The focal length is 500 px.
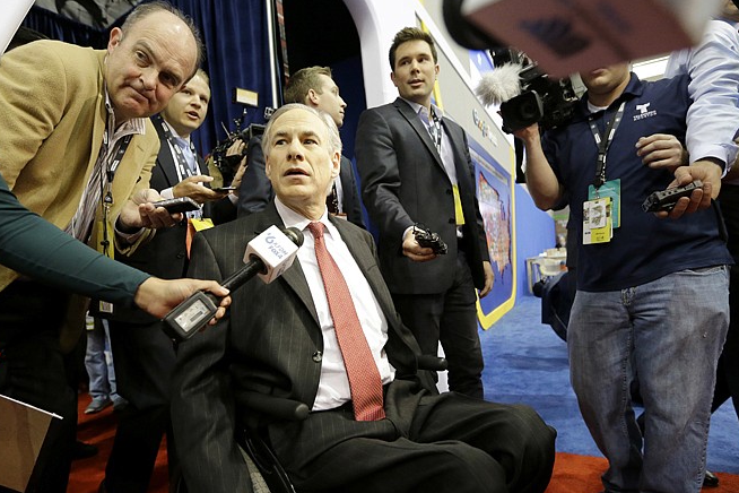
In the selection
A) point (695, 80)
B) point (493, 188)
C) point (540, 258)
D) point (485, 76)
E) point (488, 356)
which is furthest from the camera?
point (540, 258)

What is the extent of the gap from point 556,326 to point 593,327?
86.6 inches

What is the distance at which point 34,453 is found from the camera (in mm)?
1011

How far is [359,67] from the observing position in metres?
5.68

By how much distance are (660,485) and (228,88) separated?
12.0 ft

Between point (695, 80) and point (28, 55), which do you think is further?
point (695, 80)

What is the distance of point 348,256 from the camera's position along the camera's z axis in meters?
1.52

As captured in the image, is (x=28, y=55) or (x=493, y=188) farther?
(x=493, y=188)

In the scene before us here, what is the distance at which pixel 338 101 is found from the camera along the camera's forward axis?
2.69 m

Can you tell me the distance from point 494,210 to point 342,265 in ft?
19.6

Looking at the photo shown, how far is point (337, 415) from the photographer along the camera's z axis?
3.90ft

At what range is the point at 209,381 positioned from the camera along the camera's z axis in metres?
1.17

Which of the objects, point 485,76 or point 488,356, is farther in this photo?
point 488,356

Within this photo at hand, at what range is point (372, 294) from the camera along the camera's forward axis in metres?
1.48

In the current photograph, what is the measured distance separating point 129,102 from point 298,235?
698mm

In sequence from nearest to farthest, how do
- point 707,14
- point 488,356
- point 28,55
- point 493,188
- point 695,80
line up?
point 707,14
point 28,55
point 695,80
point 488,356
point 493,188

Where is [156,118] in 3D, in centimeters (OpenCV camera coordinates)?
(-101, -61, 235)

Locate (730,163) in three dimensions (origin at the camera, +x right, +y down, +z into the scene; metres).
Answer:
(1.13, -0.26, 1.62)

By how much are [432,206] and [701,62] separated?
109 cm

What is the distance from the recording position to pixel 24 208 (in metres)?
0.80

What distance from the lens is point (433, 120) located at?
256cm

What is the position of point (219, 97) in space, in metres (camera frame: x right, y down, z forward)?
(-1.20, -1.18, 3.97)

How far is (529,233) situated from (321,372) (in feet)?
33.3
